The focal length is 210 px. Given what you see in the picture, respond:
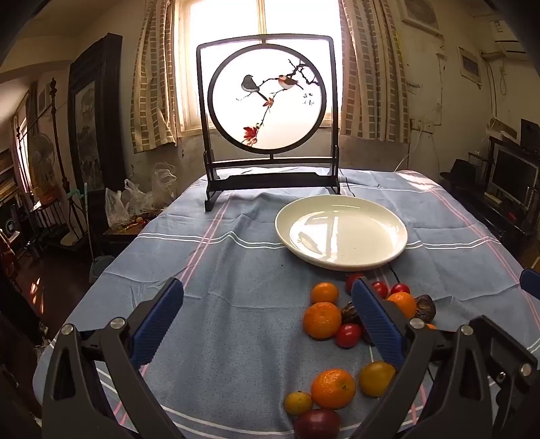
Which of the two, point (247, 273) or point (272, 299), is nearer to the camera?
point (272, 299)

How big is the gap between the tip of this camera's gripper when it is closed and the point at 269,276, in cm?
18.2

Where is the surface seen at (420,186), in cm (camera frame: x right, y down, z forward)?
(54.9, -12.9, 58.7)

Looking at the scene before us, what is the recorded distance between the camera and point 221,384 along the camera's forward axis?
16.0 cm

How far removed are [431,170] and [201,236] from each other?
144.9cm

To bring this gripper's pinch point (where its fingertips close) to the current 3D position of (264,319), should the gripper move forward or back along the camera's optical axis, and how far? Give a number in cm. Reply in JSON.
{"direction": "forward", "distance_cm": 10.6}

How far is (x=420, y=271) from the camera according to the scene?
273mm

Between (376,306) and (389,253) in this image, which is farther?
(389,253)

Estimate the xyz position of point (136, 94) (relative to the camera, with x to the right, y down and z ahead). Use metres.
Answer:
(-0.739, -0.721, 0.832)

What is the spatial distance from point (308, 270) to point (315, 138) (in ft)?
3.344

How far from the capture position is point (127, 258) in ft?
1.114

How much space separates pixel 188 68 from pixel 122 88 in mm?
568

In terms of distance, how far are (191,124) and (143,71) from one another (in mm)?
514

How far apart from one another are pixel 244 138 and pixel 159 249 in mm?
335

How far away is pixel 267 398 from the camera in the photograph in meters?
0.147

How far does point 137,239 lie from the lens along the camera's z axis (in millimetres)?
391

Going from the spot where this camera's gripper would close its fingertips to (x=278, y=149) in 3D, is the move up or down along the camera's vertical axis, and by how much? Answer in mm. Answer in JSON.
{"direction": "up", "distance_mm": 223}

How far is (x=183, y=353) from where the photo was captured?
191mm

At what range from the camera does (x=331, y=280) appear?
0.289 metres

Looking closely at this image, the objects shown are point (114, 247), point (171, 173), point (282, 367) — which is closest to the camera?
point (282, 367)

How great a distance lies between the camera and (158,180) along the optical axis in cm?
110.0

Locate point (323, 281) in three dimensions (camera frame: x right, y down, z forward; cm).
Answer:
(8.3, 8.7, 28.8)

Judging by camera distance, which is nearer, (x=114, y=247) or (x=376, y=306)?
(x=376, y=306)

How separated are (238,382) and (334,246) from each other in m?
0.269

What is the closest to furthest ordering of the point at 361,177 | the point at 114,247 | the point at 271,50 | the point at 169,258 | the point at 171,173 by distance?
the point at 169,258 < the point at 271,50 < the point at 361,177 < the point at 114,247 < the point at 171,173

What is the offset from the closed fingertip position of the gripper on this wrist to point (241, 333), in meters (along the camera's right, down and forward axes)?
(-0.030, 0.097, 0.089)

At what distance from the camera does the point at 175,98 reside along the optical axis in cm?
102.0
